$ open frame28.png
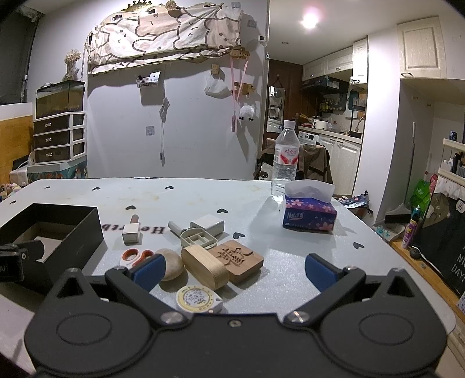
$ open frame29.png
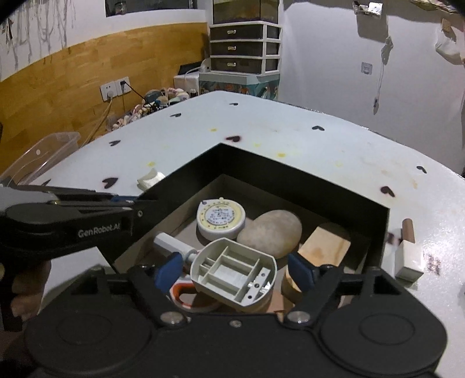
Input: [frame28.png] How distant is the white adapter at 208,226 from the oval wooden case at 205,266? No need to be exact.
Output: Around 131 millimetres, point to point.
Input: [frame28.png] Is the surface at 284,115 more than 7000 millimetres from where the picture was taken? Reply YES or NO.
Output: NO
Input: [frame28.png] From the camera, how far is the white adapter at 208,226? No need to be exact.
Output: Somewhere near 394 millimetres.
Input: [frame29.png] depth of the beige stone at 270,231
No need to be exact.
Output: About 195 millimetres.
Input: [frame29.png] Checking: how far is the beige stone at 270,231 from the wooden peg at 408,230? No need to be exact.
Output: ~180 millimetres
